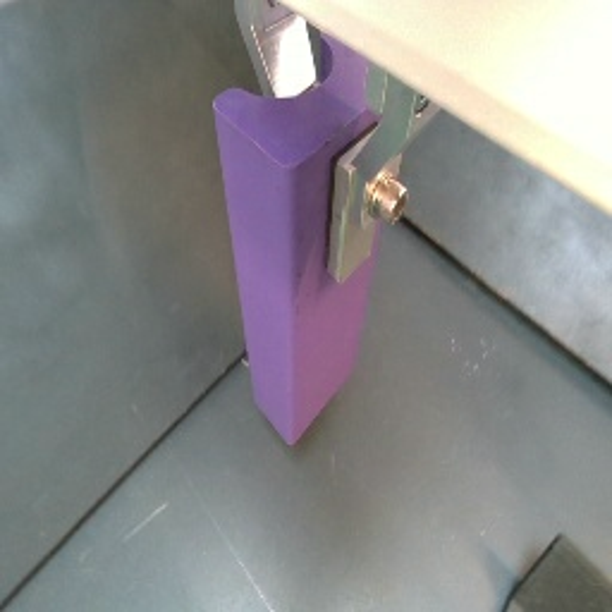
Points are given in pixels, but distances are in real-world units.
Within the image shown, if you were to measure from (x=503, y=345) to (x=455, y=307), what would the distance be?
4.3 centimetres

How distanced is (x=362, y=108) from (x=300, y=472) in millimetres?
185

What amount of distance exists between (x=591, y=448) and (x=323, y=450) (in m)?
0.19

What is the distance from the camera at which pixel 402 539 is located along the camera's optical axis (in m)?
0.24

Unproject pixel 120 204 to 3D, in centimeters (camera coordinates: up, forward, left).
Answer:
(4.9, 23.5, 11.3)

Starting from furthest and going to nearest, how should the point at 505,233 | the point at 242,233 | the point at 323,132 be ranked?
the point at 505,233
the point at 242,233
the point at 323,132

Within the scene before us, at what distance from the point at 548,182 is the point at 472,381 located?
0.440 feet

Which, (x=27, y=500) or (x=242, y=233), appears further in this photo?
(x=27, y=500)

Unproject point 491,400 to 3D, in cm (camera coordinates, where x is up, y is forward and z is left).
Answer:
(-5.2, 27.9, -14.4)

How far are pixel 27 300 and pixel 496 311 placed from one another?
337 millimetres

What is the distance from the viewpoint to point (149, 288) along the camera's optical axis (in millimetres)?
247

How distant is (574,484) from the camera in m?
0.25

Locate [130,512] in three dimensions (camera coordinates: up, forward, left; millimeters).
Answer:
(-100, 241, 110)

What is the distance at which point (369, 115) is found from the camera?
0.13 meters

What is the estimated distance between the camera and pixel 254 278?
17.2cm

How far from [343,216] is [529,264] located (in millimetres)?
239

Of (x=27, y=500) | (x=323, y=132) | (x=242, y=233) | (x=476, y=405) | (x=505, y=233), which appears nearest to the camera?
(x=323, y=132)

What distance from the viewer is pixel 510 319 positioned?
0.31 meters

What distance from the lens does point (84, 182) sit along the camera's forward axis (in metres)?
0.23

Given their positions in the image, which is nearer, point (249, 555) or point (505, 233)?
point (249, 555)

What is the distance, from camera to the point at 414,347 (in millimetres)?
298

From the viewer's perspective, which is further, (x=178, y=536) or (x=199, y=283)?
(x=199, y=283)

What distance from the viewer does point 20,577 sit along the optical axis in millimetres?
217
